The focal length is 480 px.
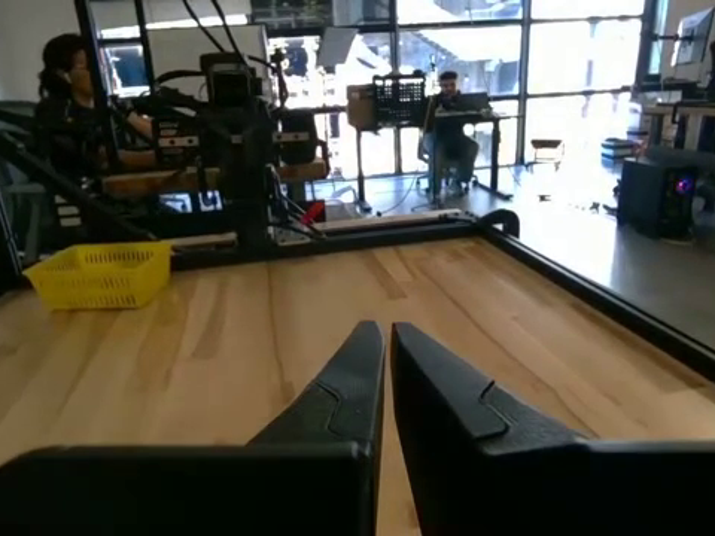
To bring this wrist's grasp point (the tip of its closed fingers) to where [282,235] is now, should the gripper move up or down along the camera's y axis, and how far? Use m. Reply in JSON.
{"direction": "up", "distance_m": 0.069}

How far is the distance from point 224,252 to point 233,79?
268 millimetres

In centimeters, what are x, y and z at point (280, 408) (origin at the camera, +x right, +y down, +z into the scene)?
(-6.3, 11.5, 39.5)

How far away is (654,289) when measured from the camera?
2502 millimetres

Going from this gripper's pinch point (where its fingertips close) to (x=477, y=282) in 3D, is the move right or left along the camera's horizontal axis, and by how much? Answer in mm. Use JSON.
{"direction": "right", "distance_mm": 143}

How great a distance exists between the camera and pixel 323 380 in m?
0.076

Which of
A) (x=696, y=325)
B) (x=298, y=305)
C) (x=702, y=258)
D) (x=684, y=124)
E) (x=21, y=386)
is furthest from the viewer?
(x=684, y=124)

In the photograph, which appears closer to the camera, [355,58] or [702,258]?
[702,258]

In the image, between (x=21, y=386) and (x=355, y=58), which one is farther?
(x=355, y=58)

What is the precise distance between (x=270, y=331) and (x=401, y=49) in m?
4.038

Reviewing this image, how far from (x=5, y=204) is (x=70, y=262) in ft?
0.395

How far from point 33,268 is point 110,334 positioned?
0.476 feet

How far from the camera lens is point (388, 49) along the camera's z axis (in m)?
4.053

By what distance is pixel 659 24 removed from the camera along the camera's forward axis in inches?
147.98

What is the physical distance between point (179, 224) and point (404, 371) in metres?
1.516

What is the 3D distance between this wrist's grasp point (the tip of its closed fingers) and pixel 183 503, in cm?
7.8

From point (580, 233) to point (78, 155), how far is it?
309.2 centimetres

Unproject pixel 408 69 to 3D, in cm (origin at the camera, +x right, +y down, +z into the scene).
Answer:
(43.2, -168.2, 410.7)

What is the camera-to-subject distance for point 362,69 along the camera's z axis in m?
4.066

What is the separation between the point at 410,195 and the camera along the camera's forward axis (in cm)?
390.2

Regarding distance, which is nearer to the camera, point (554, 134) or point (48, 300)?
point (48, 300)

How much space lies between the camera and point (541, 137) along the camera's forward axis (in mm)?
4291

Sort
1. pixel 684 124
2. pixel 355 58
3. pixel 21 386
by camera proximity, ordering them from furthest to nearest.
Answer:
pixel 355 58 > pixel 684 124 > pixel 21 386

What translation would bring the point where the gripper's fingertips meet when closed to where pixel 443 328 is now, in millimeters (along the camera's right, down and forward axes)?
(81, 45, 402)

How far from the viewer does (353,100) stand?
139.58 inches

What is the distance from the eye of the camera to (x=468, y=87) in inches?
165.74

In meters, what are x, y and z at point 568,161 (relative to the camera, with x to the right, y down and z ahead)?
(1.835, -0.928, 4.255)
